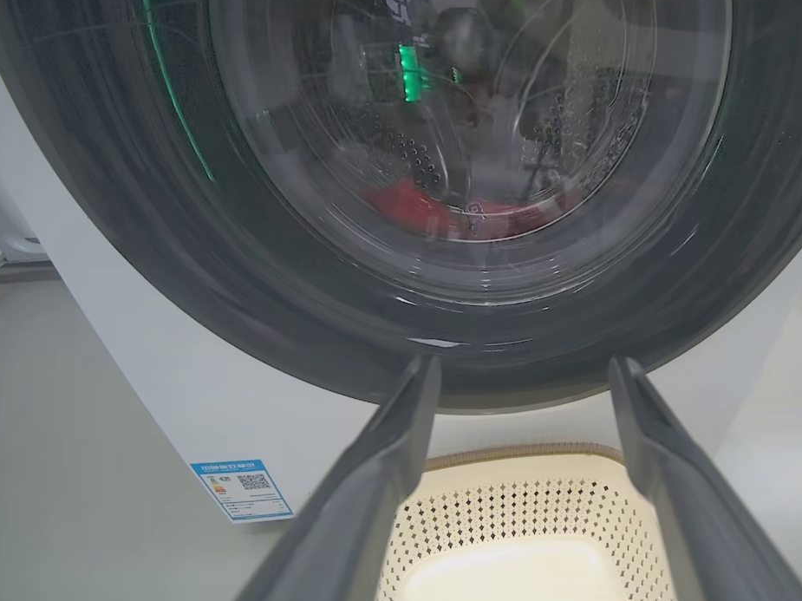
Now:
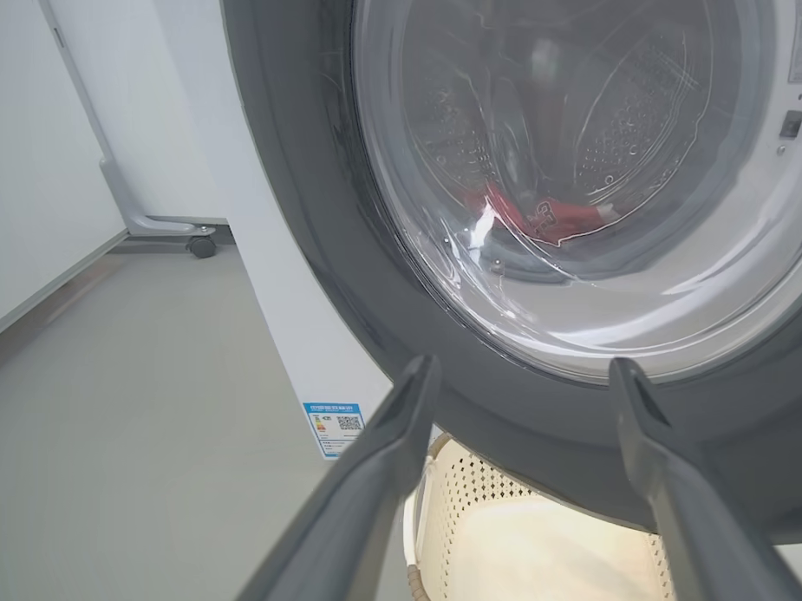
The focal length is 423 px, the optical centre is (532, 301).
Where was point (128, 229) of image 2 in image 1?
[4, 255]
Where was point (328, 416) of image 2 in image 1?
[225, 476]
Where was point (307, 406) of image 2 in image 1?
[197, 467]
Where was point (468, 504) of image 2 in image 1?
[410, 562]
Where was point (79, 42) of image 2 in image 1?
out of view
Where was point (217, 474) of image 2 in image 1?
[101, 551]
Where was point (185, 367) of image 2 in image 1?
[68, 417]
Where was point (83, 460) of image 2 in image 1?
out of view
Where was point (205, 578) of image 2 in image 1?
out of view
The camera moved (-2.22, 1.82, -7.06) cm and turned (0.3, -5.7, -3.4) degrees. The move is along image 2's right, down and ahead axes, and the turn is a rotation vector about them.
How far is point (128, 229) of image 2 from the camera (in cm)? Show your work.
Match in image 1: (4, 255)
Lens distortion: too large to triangulate
Depth ≈ 88.8 cm
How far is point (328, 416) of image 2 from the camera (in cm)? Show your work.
Match in image 1: (225, 476)
Lens distortion: too large to triangulate
Depth ≈ 49.4 cm
